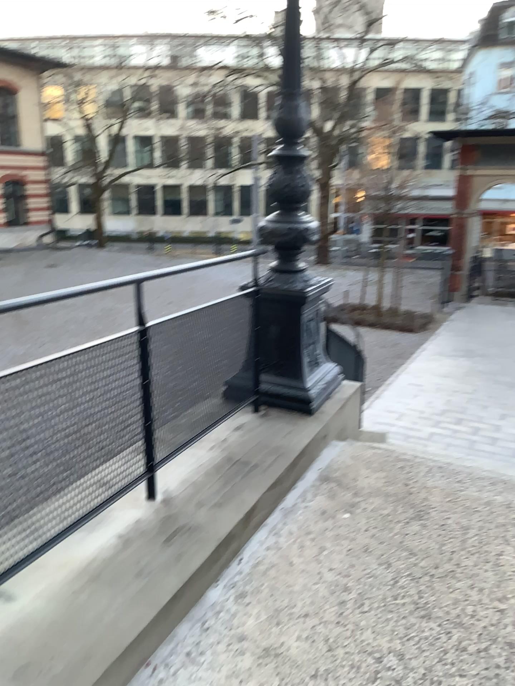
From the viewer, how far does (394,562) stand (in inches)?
93.5

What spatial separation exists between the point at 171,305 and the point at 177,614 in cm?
129

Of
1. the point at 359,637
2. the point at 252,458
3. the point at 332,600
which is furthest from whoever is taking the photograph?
the point at 252,458

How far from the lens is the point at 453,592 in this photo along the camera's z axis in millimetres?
2203

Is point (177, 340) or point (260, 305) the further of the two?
point (260, 305)

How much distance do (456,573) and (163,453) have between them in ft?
4.49

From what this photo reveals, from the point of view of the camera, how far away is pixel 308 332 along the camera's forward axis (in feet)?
12.1

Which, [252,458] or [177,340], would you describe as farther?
[252,458]

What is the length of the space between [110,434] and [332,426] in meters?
1.83

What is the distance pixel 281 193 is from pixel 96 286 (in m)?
1.63

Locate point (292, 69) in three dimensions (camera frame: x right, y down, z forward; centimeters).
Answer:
(21, -155, 331)

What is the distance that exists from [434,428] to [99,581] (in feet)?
9.06

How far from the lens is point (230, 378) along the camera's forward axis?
3.21 metres

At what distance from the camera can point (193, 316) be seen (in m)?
2.78

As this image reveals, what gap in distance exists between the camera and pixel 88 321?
83.6 inches

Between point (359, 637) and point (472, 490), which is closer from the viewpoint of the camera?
point (359, 637)

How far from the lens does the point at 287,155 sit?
11.0 feet

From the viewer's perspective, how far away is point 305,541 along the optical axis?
253 cm

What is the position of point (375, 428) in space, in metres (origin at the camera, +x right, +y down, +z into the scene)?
(0.85, 0.67, 4.07)

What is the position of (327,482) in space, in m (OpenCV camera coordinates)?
(0.38, 0.79, 3.05)

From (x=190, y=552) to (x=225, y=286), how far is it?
4.54ft

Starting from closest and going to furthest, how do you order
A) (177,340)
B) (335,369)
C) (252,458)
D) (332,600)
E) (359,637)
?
(359,637), (332,600), (177,340), (252,458), (335,369)

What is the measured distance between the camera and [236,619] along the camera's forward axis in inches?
81.5
